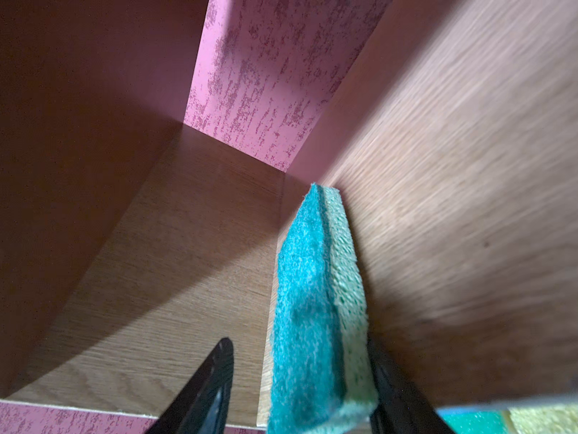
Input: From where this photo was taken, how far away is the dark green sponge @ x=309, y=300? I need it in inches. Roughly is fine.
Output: 5 in
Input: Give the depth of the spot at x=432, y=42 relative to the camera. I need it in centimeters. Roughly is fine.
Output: 13 cm
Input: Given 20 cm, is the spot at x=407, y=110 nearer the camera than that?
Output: yes
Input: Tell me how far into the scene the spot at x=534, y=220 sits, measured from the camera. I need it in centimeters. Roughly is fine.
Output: 7 cm
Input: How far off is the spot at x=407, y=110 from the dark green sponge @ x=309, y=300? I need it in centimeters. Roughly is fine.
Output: 11 cm
